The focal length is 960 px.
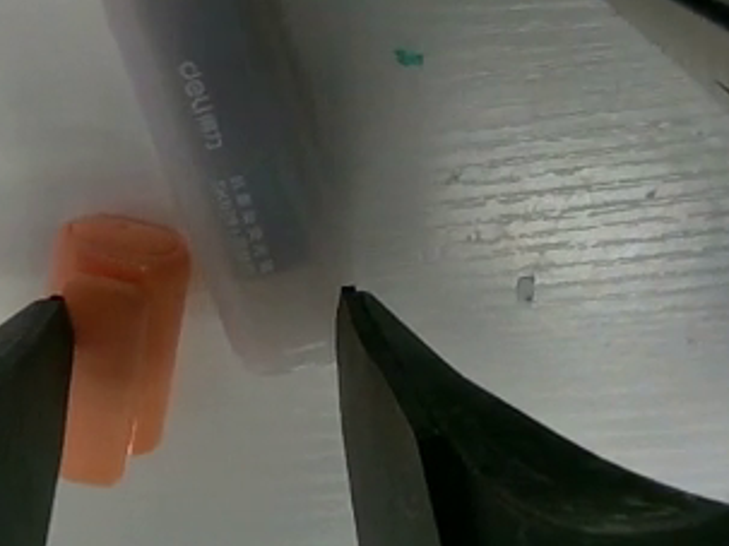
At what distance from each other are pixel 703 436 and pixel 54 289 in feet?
0.393

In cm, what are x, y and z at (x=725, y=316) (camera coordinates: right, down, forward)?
(6.1, 0.7, 17.3)

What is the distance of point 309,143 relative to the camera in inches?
5.94

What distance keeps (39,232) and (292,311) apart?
0.046 meters

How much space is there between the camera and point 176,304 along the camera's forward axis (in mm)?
162

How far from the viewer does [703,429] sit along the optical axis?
18.4 centimetres

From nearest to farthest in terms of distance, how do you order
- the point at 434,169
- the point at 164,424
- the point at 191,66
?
1. the point at 191,66
2. the point at 434,169
3. the point at 164,424

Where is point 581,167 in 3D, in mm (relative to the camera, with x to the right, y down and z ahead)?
(35, -17, 160)

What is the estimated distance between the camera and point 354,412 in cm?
13.1

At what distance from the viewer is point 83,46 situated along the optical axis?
0.479 feet

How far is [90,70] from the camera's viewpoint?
5.82 inches

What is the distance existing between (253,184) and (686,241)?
2.90 inches

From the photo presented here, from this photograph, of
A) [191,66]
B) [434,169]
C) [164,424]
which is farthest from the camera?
[164,424]

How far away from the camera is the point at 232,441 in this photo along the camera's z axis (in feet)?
0.596

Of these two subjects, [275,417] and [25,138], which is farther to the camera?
[275,417]

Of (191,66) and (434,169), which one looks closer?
(191,66)

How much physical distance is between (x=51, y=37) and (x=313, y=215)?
0.167 feet

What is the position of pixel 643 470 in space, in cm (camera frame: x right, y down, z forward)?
(5.1, 3.6, 18.8)

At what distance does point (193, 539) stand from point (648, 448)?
3.48 inches

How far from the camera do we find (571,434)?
183 mm

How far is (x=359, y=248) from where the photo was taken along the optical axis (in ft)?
0.539

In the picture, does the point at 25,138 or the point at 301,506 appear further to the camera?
the point at 301,506

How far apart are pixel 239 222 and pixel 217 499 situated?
0.065 meters
